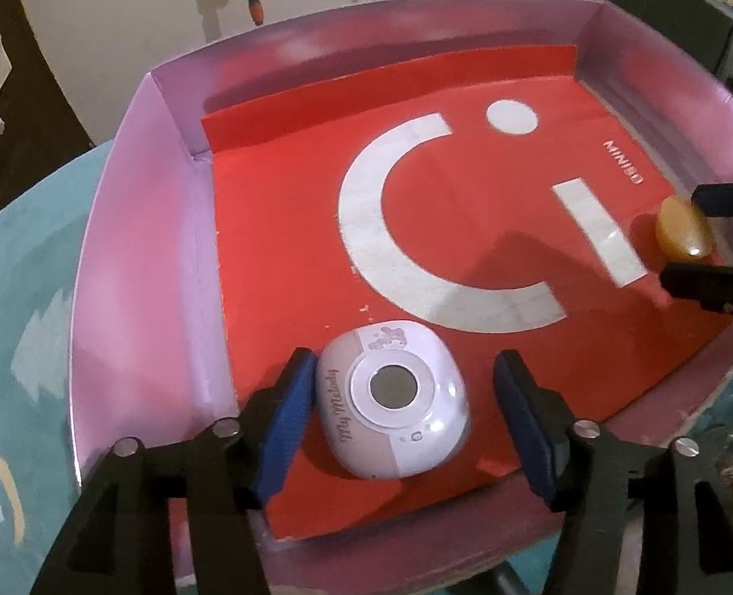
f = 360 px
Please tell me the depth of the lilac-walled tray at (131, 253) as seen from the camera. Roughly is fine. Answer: 11 cm
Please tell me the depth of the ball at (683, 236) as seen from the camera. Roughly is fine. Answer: 12 cm
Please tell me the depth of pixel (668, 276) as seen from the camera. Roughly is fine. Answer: 12 cm
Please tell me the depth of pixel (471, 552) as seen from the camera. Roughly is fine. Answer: 8 cm
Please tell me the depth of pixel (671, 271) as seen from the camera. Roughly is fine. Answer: 12 cm
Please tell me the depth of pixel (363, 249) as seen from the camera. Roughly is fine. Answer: 16 cm
